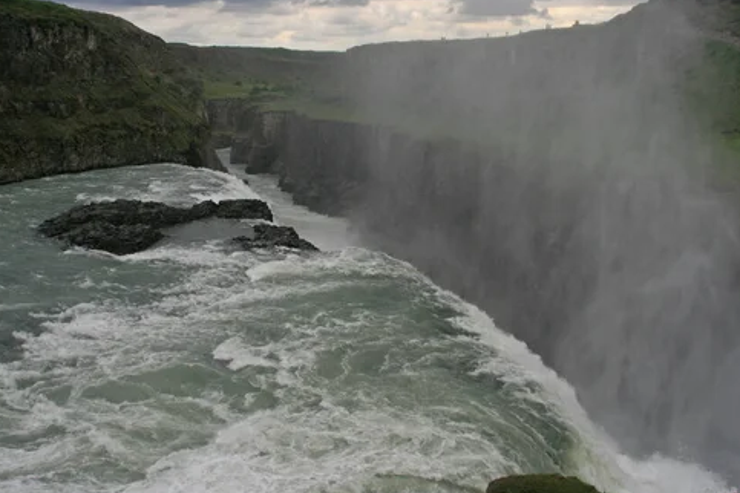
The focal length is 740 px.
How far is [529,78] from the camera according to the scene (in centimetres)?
6869

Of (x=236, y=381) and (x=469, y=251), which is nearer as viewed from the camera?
(x=236, y=381)

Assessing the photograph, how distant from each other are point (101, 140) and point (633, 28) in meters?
46.8

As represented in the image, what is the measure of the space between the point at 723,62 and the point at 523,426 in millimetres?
41491

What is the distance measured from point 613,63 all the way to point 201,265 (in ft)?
135

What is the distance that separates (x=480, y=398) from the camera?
24.1 m

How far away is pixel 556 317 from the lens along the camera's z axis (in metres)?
34.5

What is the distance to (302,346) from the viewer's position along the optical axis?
89.7 feet

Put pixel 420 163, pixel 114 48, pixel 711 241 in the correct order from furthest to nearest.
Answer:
pixel 114 48 > pixel 420 163 > pixel 711 241

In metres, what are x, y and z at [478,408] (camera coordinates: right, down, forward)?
(3.46, 5.13, 23.34)

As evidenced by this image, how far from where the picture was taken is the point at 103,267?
36.0 metres

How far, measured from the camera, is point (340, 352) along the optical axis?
88.4 feet

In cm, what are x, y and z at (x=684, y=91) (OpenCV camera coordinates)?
(2249, -1113, 5202)

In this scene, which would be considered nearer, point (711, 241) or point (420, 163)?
point (711, 241)

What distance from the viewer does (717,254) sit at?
1167 inches

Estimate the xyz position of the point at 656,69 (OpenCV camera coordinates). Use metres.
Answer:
(22.30, -13.77, 56.60)

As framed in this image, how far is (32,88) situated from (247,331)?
42.3 metres

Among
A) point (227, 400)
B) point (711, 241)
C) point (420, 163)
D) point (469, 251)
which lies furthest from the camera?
point (420, 163)

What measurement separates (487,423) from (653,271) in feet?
46.0

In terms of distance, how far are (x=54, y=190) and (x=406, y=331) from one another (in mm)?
33891

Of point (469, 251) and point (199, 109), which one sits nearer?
point (469, 251)

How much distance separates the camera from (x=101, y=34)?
67253 millimetres

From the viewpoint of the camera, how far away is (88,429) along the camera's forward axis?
67.8 ft
